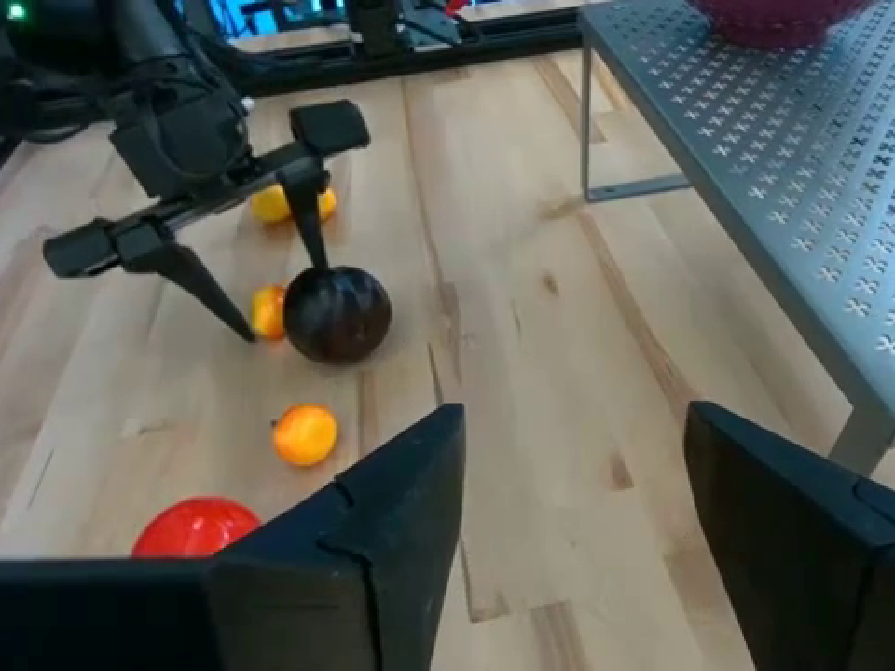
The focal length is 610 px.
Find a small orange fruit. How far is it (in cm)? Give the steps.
Position in the image: (304, 429)
Endpoints: (275, 435), (336, 435)
Size in pixels = 336 - 275 = 61 px
Physical size: about 3.0 cm
Distance from the camera = focal length * physical size / size in pixels = 610 * 3.0 / 61 = 30.0 cm
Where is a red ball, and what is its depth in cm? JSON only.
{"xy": [202, 524], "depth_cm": 24.8}
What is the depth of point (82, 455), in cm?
32.8
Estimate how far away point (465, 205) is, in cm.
47.6
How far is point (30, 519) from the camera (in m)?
0.303
